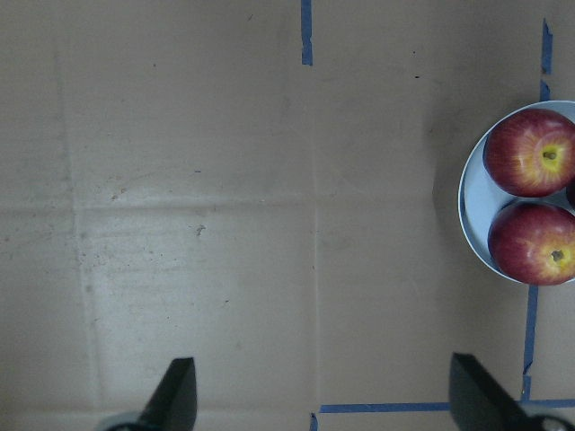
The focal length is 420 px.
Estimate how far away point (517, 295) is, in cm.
43.8
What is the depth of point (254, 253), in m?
0.44
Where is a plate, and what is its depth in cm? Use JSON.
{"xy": [482, 197], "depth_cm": 41.4}
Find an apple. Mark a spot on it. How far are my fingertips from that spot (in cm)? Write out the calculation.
Where the fingertips would meet: at (320, 367), depth ≈ 16.0 cm
Apple: at (530, 147), depth ≈ 34.8 cm
Ahead = object depth - fingertip depth = 34.8 - 16.0 = 18.8 cm
Right of the fingertips ≈ 19.0 cm
Down from the fingertips ≈ -11.6 cm
Total distance = sqrt(ahead^2 + right^2 + down^2) = sqrt(18.8^2 + 19.0^2 + (-11.6)^2) = 29.1 cm
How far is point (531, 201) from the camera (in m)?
0.39
